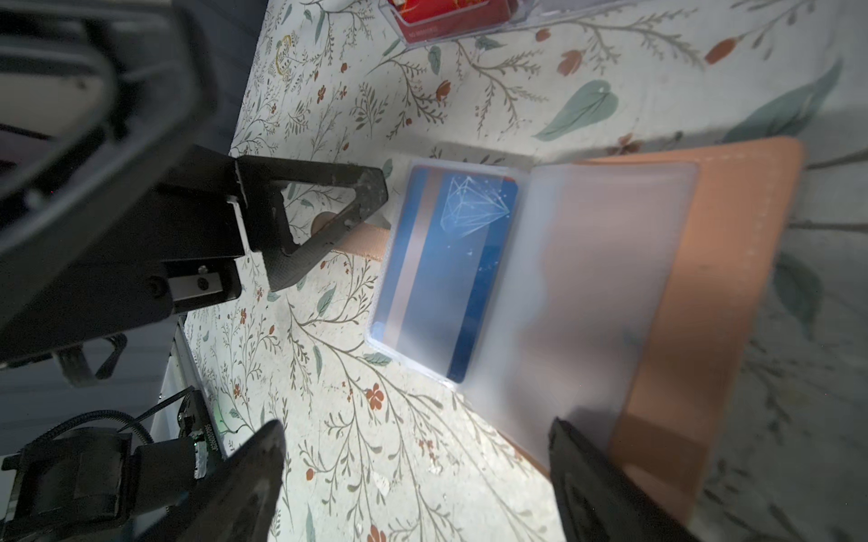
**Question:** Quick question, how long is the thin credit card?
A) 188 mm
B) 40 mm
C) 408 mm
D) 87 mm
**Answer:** D

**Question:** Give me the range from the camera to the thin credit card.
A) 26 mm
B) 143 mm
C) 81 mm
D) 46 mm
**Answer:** B

